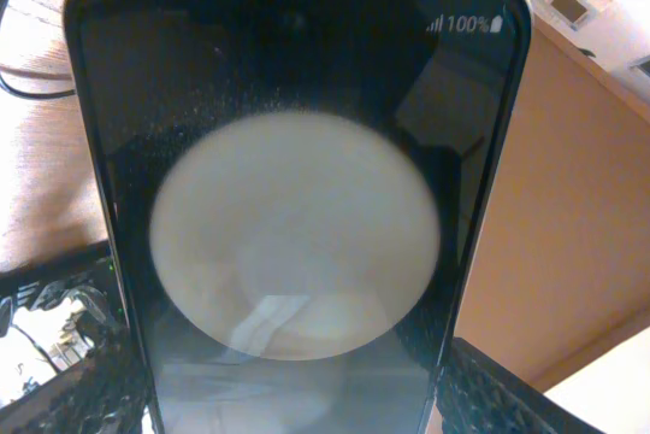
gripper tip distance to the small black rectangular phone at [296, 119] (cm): 5.7
